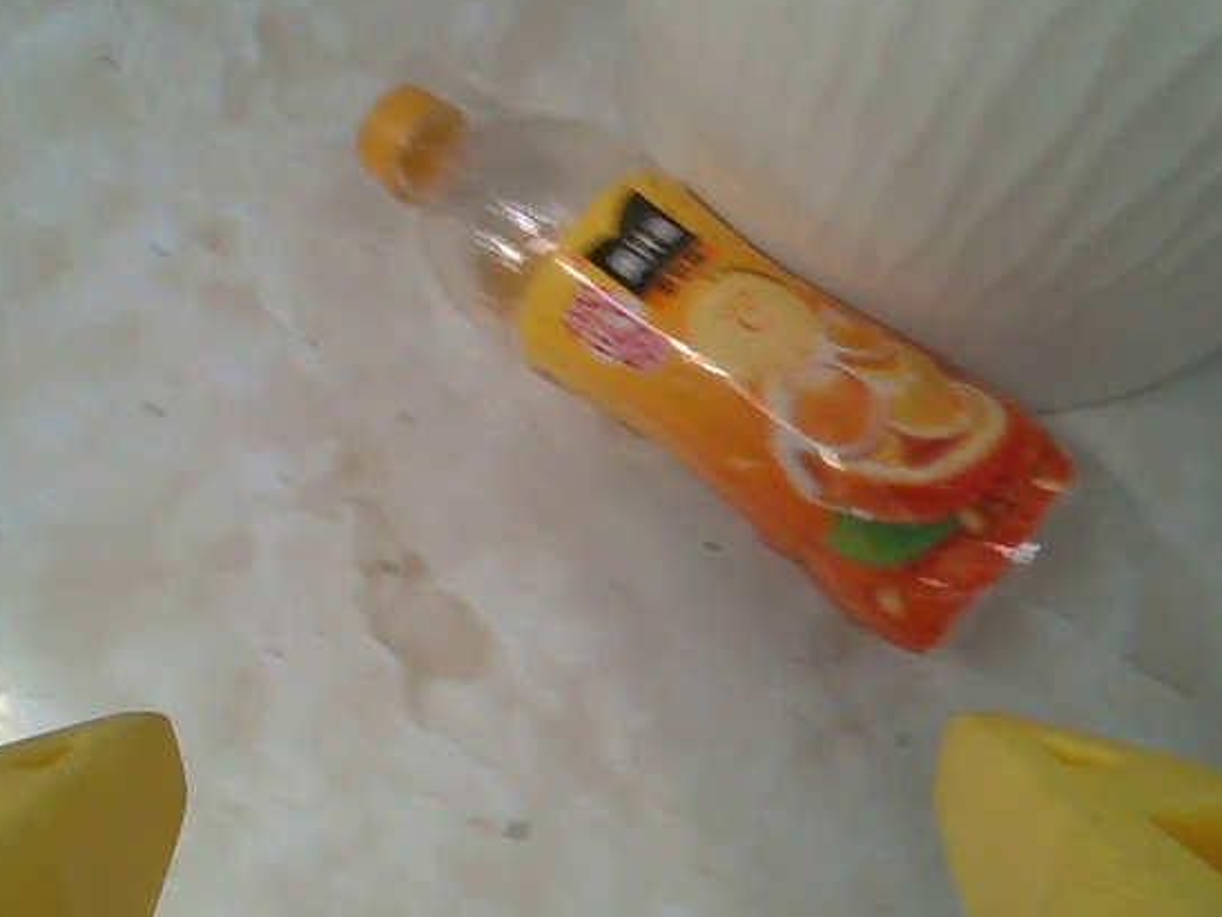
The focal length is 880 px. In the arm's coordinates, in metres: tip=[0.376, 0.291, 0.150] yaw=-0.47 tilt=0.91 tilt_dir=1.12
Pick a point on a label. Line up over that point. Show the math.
Label: at (884, 471)
Going straight down, the gripper lands at: (568, 817)
Gap right in the picture ≈ 0.068 m
Gap up in the picture ≈ 0.065 m
Picture right, in the arm's axes = (cos(yaw), sin(yaw)) = (cos(-0.47), sin(-0.47)) = (0.892, -0.453)
Picture up, in the arm's axes = (-sin(yaw), cos(yaw)) = (0.453, 0.892)
Move = gap right × picture right + gap up × picture up = 0.068 × (0.892, -0.453) + 0.065 × (0.453, 0.892) = (0.090, 0.027) m
New position = tip + move = (0.376, 0.291) + (0.090, 0.027) = (0.466, 0.318) m
Distance to move = √(0.090² + 0.027²) = 0.094 m
Lined up before the move (within 0.02 m)? 0.094 ≥ 0.02, so no
